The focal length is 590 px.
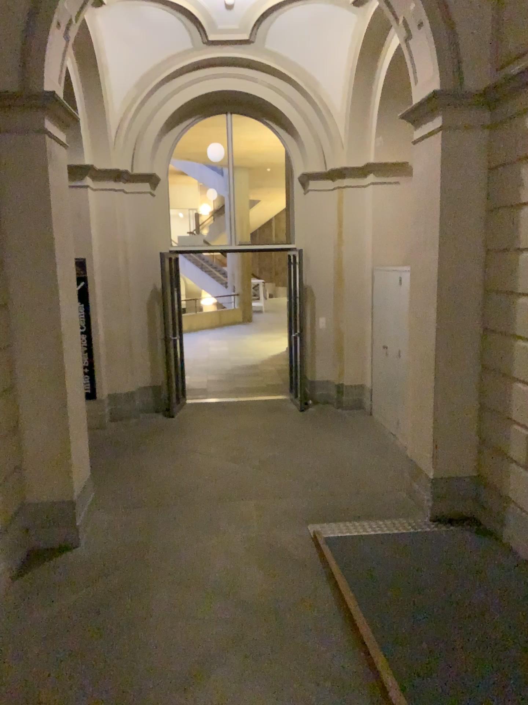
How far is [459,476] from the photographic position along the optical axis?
4484mm

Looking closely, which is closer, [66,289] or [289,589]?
[289,589]

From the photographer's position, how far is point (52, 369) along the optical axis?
13.5 ft

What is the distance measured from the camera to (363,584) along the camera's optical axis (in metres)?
3.50

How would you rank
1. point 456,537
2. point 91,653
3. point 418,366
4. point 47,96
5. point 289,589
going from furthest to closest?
1. point 418,366
2. point 456,537
3. point 47,96
4. point 289,589
5. point 91,653

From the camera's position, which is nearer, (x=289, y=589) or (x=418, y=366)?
(x=289, y=589)

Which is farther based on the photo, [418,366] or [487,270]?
[418,366]

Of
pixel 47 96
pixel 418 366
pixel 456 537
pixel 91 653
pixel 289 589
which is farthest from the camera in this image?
pixel 418 366

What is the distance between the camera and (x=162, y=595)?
11.8ft

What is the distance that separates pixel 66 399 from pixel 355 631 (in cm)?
243

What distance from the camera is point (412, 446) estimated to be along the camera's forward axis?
4832 millimetres

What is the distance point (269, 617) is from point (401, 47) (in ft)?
13.5

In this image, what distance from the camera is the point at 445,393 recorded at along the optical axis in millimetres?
4375

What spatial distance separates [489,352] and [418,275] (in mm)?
771

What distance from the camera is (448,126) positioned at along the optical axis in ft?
13.4

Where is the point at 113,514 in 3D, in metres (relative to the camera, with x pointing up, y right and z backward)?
(-1.36, -1.20, -4.68)

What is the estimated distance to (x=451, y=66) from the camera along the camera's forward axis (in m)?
4.06

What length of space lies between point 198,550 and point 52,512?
42.7 inches

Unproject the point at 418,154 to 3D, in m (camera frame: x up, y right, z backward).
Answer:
(1.40, 1.14, -4.30)

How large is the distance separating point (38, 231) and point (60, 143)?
65 cm

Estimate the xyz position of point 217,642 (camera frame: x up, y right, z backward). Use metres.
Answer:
(-1.59, -0.24, -3.15)

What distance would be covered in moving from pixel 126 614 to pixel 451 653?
180cm

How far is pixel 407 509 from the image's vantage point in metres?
4.64
